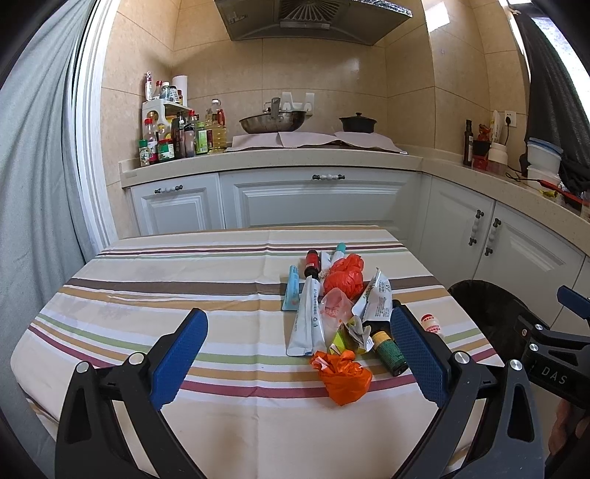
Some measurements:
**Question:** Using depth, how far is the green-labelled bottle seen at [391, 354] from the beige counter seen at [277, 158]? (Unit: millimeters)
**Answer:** 696 mm

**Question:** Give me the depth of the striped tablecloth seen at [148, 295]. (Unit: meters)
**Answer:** 0.307 m

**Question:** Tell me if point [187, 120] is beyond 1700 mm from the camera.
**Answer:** no

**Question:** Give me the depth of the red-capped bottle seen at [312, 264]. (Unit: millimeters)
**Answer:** 358 mm

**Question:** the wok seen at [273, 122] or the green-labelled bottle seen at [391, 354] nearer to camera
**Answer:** the green-labelled bottle

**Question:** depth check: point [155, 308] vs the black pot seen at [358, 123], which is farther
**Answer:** the black pot seen at [358, 123]

